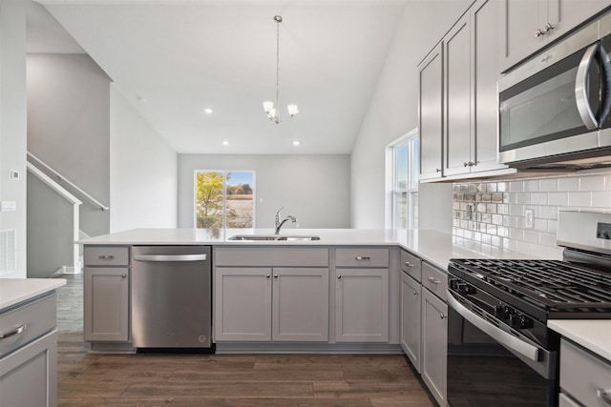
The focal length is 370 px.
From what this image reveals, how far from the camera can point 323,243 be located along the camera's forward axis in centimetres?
273

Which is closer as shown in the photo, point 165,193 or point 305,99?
point 305,99

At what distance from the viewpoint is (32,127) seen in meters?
6.34

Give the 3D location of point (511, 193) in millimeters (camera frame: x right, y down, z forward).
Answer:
(1210, -56, 2182)

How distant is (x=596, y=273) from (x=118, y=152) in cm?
698

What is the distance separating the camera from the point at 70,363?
2.65 metres

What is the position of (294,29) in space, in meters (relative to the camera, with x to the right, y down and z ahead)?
(-0.15, -2.38, 5.05)

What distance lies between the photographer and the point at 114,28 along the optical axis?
516 centimetres

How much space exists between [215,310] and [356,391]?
1.16 metres

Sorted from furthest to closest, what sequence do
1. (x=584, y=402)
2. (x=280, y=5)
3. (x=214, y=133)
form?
1. (x=214, y=133)
2. (x=280, y=5)
3. (x=584, y=402)

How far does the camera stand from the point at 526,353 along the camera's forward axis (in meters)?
1.08

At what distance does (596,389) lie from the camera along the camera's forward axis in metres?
0.84

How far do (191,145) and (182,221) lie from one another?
2.06 m

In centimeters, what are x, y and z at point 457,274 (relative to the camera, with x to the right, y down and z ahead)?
(66, 31, 161)

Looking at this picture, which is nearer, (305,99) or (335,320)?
(335,320)

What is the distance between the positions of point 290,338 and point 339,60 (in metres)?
4.37

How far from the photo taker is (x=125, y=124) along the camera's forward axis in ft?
22.6

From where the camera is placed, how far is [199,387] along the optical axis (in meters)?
2.34

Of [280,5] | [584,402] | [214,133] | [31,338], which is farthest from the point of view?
[214,133]

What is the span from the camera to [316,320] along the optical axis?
2.77 m

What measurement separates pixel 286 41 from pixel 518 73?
4343mm

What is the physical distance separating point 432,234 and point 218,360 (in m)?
1.97

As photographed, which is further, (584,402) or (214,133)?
(214,133)
